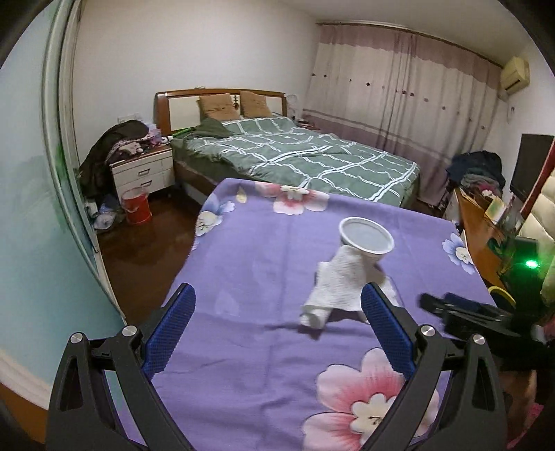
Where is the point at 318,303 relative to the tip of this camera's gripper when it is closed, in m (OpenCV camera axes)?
(0.052, 0.056, 0.113)

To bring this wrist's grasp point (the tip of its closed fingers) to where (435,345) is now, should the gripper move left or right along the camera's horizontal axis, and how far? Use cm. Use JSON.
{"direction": "right", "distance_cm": 6.0}

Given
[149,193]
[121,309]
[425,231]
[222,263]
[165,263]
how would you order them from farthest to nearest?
[149,193]
[165,263]
[121,309]
[425,231]
[222,263]

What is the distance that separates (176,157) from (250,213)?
1676 mm

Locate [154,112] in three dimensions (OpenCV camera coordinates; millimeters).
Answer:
(-1268, -1213, 1721)

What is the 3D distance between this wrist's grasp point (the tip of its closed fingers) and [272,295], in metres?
0.154

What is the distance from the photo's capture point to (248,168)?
119.3 centimetres

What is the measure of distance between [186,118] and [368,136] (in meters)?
2.589

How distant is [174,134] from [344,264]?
2.185m

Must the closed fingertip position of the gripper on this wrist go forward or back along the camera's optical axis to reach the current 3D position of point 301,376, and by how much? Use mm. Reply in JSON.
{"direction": "forward", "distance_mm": 54}

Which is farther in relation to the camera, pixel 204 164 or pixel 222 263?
pixel 204 164

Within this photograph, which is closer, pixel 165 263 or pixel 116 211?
pixel 165 263

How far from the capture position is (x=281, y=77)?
2663mm

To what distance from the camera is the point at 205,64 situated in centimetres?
181.5

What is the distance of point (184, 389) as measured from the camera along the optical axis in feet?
0.507

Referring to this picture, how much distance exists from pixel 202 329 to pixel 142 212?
1677 millimetres

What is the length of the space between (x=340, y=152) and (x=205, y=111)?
1.448 metres

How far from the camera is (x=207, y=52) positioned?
68.28 inches

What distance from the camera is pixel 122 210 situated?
4.998ft

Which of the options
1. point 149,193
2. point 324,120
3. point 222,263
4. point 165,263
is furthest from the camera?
point 324,120

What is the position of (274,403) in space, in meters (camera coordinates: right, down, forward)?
(-0.001, 0.171, 0.156)

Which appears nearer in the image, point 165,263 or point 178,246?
point 165,263

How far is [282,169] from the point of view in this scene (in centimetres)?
113.9

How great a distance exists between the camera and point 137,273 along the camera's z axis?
116.7 centimetres

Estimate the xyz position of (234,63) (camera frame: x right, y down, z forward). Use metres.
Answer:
(-0.519, -2.073, 2.053)

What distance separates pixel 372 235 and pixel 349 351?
0.209 metres

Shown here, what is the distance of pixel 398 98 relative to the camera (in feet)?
7.626
